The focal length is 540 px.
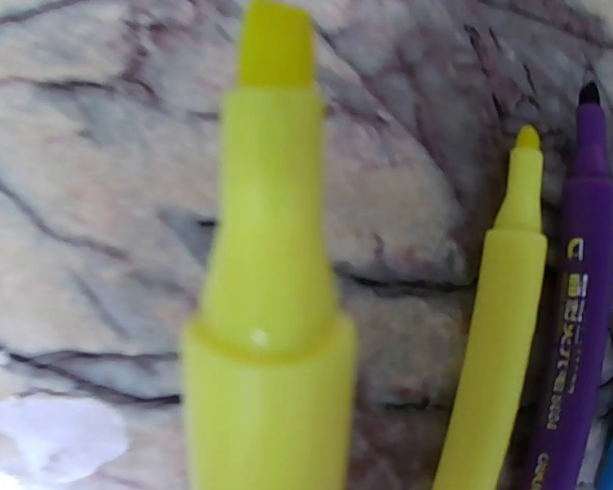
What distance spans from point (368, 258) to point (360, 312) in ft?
0.040

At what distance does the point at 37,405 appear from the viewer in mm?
114

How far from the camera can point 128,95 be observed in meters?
0.120

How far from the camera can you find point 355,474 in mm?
117

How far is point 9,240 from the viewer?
116mm

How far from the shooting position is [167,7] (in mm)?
121

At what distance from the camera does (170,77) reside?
0.120m

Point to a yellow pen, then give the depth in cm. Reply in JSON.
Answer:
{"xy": [263, 258], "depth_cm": 4.9}

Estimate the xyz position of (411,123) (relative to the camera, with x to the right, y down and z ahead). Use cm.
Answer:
(2.5, -2.8, 12.2)

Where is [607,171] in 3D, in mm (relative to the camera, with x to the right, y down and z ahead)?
(73, -17, 113)

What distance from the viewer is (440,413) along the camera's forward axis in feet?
0.391

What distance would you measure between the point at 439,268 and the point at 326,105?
45mm

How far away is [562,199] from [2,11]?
154mm

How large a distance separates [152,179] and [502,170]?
8.3cm

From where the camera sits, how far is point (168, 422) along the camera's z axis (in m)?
0.116
